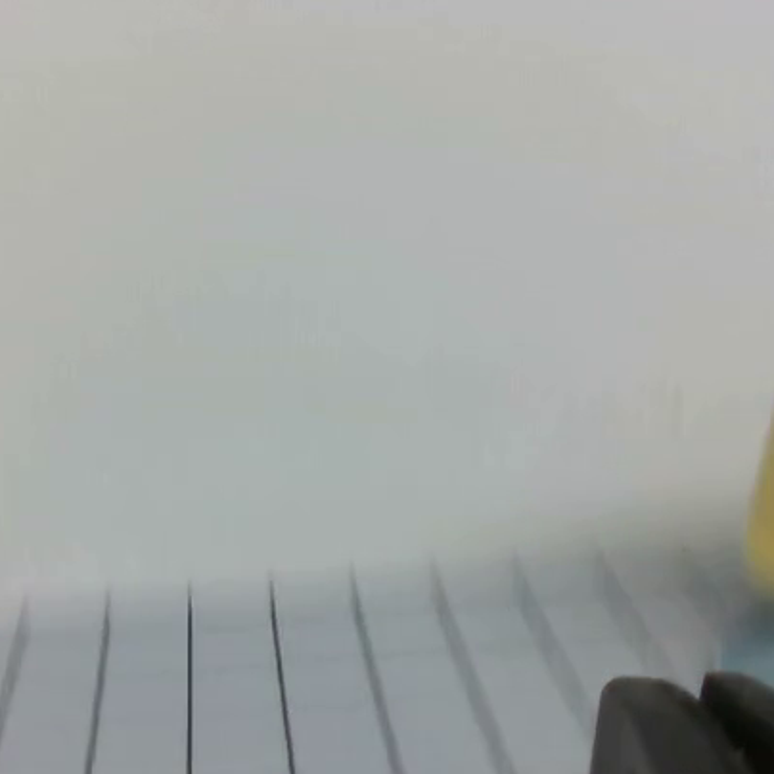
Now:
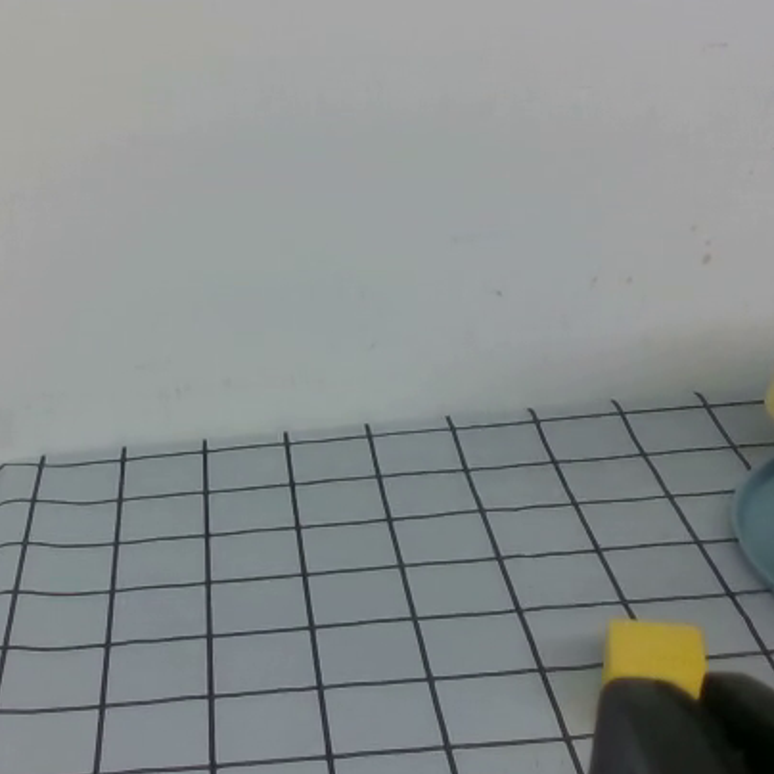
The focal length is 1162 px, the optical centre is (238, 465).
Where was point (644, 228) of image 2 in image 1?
[614, 379]
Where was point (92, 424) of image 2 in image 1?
[79, 569]
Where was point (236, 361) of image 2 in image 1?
[222, 505]
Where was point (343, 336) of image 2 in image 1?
[328, 481]
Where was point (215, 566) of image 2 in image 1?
[198, 701]
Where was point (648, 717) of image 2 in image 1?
on the gripper
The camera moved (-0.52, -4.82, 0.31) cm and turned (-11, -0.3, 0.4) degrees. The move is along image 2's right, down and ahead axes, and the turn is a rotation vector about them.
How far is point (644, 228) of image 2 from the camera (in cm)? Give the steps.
Same point in image 1: (614, 379)
Lens distortion: small
Without the rotation = (614, 379) rotated by (11, 0.3, -0.4) degrees = (632, 145)
Disparity in y = 145 - 228 = -83 px
Pixels from centre = 145 - 465 = -320 px
Depth = (focal length · move down - pixels from centre · move ahead) / disparity = (1162 · (-4.82) - (-320) · 0.31) / (-83) = (-5600.84 - (-99.2)) / (-83) = -5501.64 / (-83) = 66.3 cm
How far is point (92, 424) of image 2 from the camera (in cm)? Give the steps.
Same point in image 1: (79, 569)
Lens distortion: small
Without the rotation = (79, 569) rotated by (11, 0.3, -0.4) degrees = (85, 346)
Disparity in y = 346 - 424 = -78 px
Pixels from centre = 346 - 465 = -119 px
Depth = (focal length · move down - pixels from centre · move ahead) / disparity = (1162 · (-4.82) - (-119) · 0.31) / (-78) = (-5600.84 - (-36.89)) / (-78) = -5563.95 / (-78) = 71.3 cm
